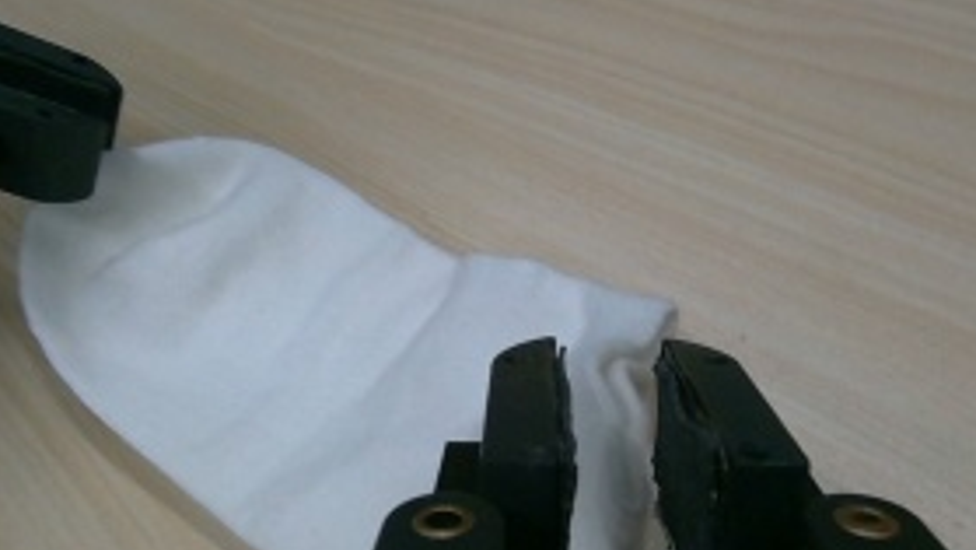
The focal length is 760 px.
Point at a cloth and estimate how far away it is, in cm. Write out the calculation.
Position in the image: (278, 338)
Opposite edges: (251, 548), (476, 256)
Size in pixels = √((476 - 251)² + (548 - 256)²) = 369 px
Real size ≈ 7.8 cm
Depth = focal length × real size / size in pixels = 760 × 7.8 / 369 = 16.1 cm
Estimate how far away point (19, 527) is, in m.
0.171
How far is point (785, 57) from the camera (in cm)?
21.2
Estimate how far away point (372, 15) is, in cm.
25.7
